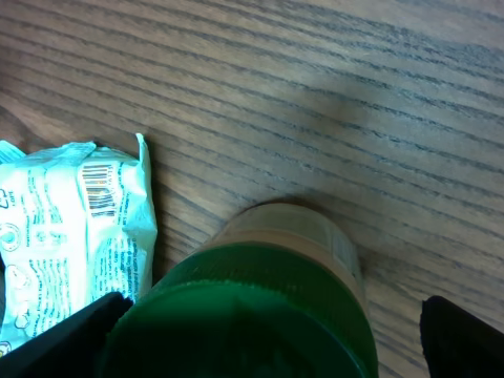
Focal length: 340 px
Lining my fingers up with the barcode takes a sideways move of 7.7 cm left.
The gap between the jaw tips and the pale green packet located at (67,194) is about 10.7 cm.
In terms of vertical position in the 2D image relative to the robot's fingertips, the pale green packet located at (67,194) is further up.
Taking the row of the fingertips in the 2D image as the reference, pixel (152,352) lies below it.
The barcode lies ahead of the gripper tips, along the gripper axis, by 5.7 cm.
